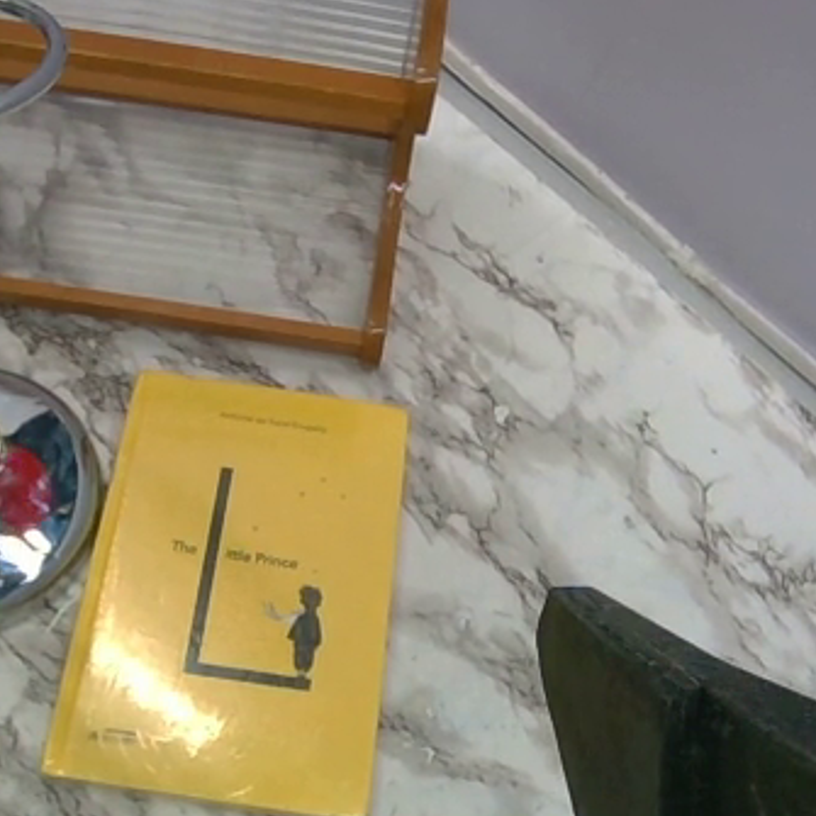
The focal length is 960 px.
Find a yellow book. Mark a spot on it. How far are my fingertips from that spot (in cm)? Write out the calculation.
Where the fingertips would meet: at (255, 604), depth ~ 14.9 cm
Yellow book: at (227, 658), depth ~ 45.5 cm
Forward = object depth - fingertip depth = 45.5 - 14.9 = 30.6 cm
Right of the fingertips ~ -2.7 cm
Down from the fingertips ~ 6.3 cm
Distance = sqrt(forward**2 + right**2 + down**2) = sqrt(30.6**2 + (-2.7)**2 + 6.3**2) = 31.4 cm
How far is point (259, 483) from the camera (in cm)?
49.4
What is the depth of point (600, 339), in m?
0.56
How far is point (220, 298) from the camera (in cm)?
56.0
